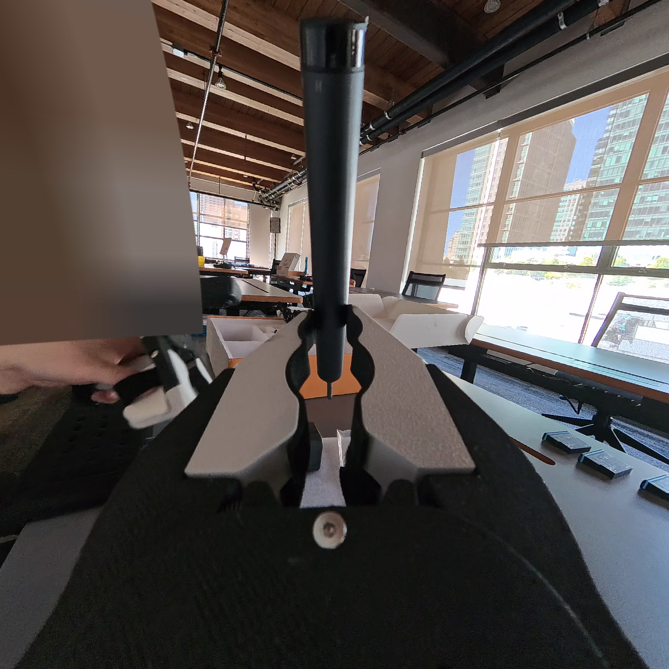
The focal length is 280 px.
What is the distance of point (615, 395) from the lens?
3.491ft

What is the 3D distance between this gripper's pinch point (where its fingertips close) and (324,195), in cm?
7.2

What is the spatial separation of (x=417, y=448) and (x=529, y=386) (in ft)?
11.179

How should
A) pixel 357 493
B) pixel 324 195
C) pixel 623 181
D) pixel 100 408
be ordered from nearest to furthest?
pixel 324 195, pixel 357 493, pixel 100 408, pixel 623 181

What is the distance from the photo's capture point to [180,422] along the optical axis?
0.248 feet

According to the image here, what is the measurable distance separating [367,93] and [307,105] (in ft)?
15.300

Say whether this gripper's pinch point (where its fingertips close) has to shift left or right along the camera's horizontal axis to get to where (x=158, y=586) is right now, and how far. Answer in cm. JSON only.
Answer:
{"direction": "left", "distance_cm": 2.6}

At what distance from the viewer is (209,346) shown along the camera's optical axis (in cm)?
68.0

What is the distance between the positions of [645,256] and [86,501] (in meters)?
3.812

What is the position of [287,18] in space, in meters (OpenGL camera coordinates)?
(-0.495, 3.312, -2.944)

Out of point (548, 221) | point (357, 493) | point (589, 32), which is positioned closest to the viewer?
point (357, 493)

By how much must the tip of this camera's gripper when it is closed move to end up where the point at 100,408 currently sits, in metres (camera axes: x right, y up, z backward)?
(-0.311, -0.112, -0.221)

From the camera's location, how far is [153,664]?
3.7 cm

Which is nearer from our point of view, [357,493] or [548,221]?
[357,493]

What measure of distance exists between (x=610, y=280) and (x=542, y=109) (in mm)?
1855

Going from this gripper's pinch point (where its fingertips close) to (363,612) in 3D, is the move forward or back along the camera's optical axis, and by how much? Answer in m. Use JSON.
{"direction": "back", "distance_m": 0.112}

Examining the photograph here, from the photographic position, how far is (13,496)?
0.240m

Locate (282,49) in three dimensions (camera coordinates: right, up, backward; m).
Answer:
(-0.557, 3.050, -3.002)

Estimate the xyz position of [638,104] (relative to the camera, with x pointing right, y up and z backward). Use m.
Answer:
(2.691, 2.037, -2.484)

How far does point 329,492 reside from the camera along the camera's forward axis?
30.0 centimetres

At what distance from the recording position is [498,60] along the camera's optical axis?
8.740 feet

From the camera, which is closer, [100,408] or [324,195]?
[324,195]

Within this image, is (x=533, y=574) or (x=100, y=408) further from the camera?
(x=100, y=408)

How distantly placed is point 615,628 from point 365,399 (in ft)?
0.189

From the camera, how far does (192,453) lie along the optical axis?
67 millimetres

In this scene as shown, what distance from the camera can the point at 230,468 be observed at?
6.4 centimetres

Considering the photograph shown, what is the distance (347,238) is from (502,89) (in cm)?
454.5
